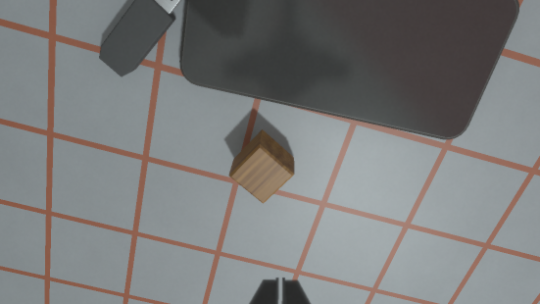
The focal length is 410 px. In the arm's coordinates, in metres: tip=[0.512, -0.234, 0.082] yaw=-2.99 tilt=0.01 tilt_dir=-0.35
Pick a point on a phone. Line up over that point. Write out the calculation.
Phone: at (345, 36)
Going straight down, the gripper lands at: (284, 139)
Offset right in the picture ≈ 0.028 m
Offset up in the picture ≈ 0.054 m
Picture right, in the arm's axes = (cos(yaw), sin(yaw)) = (cos(-2.99), sin(-2.99)) = (-0.989, -0.151)
Picture up, in the arm's axes = (-sin(yaw), cos(yaw)) = (0.151, -0.989)
Move = offset right * picture right + offset up * picture up = 0.028 * (-0.989, -0.151) + 0.054 * (0.151, -0.989) = (-0.020, -0.058) m
Goal = tip + move = (0.512, -0.234) + (-0.020, -0.058) = (0.492, -0.292) m
Length of the move = sqrt((-0.020)^2 + (-0.058)^2) = 0.061 m
Lined up to begin with (within 0.02 m)? 0.061 >= 0.02, so no
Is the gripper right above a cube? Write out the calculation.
Cube: at (263, 167)
Going straight down, the gripper lands at: (284, 139)
Offset right in the picture ≈ -0.011 m
Offset up in the picture ≈ -0.005 m
Picture right, in the arm's axes = (cos(yaw), sin(yaw)) = (cos(-2.99), sin(-2.99)) = (-0.989, -0.151)
Picture up, in the arm's axes = (-sin(yaw), cos(yaw)) = (0.151, -0.989)
Move = offset right * picture right + offset up * picture up = -0.011 * (-0.989, -0.151) + (-0.005) * (0.151, -0.989) = (0.010, 0.007) m
Goal = tip + move = (0.512, -0.234) + (0.010, 0.007) = (0.522, -0.227) m
Length of the move = sqrt(0.010^2 + 0.007^2) = 0.012 m
Lined up (within 0.02 m)? 0.012 < 0.02, so yes
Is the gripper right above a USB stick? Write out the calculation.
USB stick: at (141, 26)
Going straight down, the gripper lands at: (284, 139)
Offset right in the picture ≈ -0.068 m
Offset up in the picture ≈ 0.058 m
Picture right, in the arm's axes = (cos(yaw), sin(yaw)) = (cos(-2.99), sin(-2.99)) = (-0.989, -0.151)
Picture up, in the arm's axes = (-sin(yaw), cos(yaw)) = (0.151, -0.989)
Move = offset right * picture right + offset up * picture up = -0.068 * (-0.989, -0.151) + 0.058 * (0.151, -0.989) = (0.076, -0.047) m
Goal = tip + move = (0.512, -0.234) + (0.076, -0.047) = (0.588, -0.281) m
Length of the move = sqrt(0.076^2 + (-0.047)^2) = 0.089 m
Lined up (within 0.02 m)? 0.089 >= 0.02, so no
